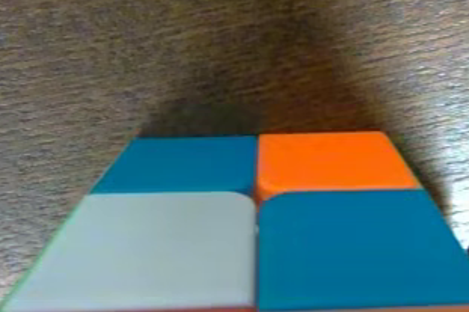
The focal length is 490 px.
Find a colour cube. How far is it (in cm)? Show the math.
Pixel: (245, 246)
Edge pixels: (50, 244), (457, 244)
Size in the image = 457 - 50 = 407 px
True size ≈ 5.0 cm
Depth = focal length × true size / size in the image = 490 × 5.0 / 407 = 6.0 cm
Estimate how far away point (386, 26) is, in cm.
9.2
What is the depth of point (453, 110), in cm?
9.7
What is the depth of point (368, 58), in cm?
9.3
